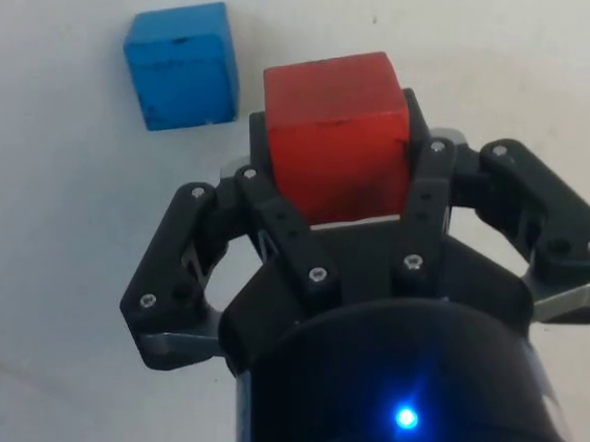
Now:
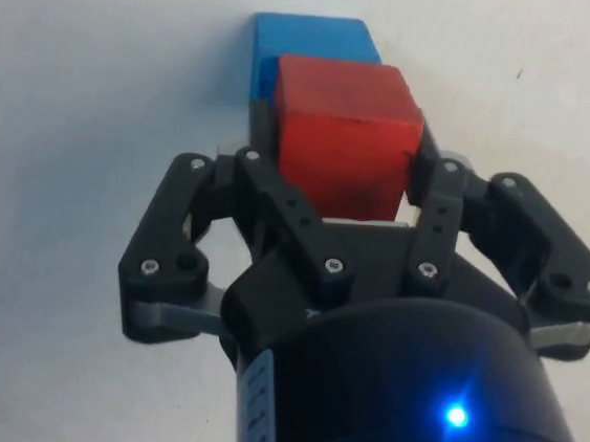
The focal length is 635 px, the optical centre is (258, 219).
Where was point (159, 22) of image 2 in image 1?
[69, 36]
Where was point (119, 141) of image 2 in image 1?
[68, 138]
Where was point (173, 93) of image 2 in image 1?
[97, 91]
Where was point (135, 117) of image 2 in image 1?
[74, 116]
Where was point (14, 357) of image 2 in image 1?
[41, 335]
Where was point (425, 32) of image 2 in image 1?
[281, 1]
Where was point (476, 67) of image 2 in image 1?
[334, 21]
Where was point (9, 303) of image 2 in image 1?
[24, 288]
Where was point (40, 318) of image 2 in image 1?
[51, 298]
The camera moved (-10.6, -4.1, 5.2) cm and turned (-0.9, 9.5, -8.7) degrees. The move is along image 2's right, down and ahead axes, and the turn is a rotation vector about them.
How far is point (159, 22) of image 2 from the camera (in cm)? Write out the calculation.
In image 1: (69, 36)
Lens distortion: small
Without the rotation = (69, 36) rotated by (0.9, -9.5, 8.7) degrees = (-20, -23)
Disparity in x = -20 - 159 = -179 px
Pixels from centre = -20 - 258 = -278 px
Depth = (focal length × move right - pixels from centre × move ahead) / disparity = (635 × (-10.6) - (-278) × 5.2) / (-179) = (-6731 - (-1445.6)) / (-179) = -5285.4 / (-179) = 29.5 cm
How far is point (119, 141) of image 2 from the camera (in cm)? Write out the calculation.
In image 1: (68, 138)
Lens distortion: small
Without the rotation = (68, 138) rotated by (0.9, -9.5, 8.7) degrees = (-37, 84)
Disparity in x = -37 - 119 = -156 px
Pixels from centre = -37 - 258 = -295 px
Depth = (focal length × move right - pixels from centre × move ahead) / disparity = (635 × (-10.6) - (-295) × 5.2) / (-156) = (-6731 - (-1534)) / (-156) = -5197 / (-156) = 33.3 cm
